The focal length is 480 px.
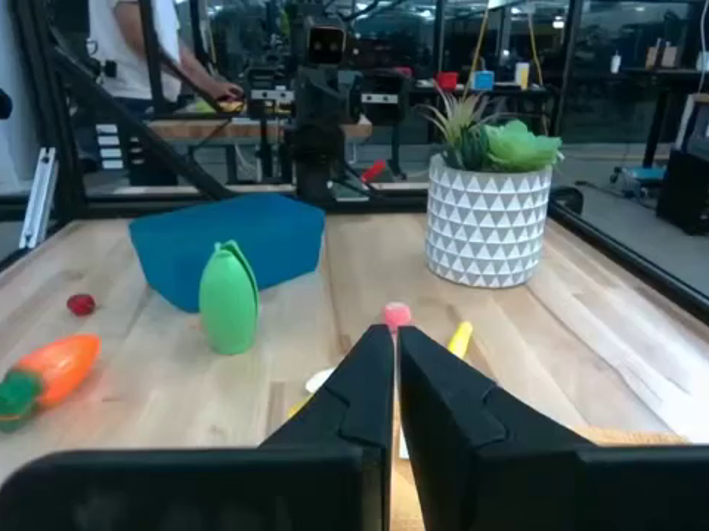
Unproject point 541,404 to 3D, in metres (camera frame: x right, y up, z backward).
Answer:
(0.135, -0.101, -0.346)

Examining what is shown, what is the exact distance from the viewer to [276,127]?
5.302ft

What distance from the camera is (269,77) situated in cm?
54.8

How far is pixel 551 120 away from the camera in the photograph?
15.500 ft

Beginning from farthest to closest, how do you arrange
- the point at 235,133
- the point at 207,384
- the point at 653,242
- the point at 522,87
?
the point at 522,87 > the point at 653,242 > the point at 235,133 > the point at 207,384

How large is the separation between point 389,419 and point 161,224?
51.5 cm

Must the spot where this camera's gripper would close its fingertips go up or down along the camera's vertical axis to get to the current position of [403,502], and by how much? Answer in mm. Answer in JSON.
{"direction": "down", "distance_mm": 113}

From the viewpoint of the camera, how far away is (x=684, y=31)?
336.9cm

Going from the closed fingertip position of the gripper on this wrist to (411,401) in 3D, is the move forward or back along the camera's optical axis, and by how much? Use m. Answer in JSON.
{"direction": "back", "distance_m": 0.018}

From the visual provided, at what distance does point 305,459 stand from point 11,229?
0.86m

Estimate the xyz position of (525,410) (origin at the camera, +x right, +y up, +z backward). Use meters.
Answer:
(0.024, -0.020, -0.067)

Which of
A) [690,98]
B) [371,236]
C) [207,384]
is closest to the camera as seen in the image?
[207,384]

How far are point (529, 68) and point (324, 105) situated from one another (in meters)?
4.27

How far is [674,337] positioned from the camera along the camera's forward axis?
430mm

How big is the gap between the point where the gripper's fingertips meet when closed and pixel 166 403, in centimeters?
29.0

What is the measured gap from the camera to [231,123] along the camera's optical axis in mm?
1633

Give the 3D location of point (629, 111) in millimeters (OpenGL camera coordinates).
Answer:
(2713, 1521, -4655)

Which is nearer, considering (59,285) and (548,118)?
(59,285)

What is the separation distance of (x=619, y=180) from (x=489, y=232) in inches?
158.97

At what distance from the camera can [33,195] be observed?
63.8 centimetres

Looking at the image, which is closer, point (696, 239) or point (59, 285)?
point (59, 285)

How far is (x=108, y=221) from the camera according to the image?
2.318 ft

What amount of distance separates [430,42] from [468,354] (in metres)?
4.55

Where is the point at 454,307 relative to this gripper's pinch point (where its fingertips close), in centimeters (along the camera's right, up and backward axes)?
(8.7, -2.4, -36.7)

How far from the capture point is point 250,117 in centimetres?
166.2

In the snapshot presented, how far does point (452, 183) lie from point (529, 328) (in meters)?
0.16
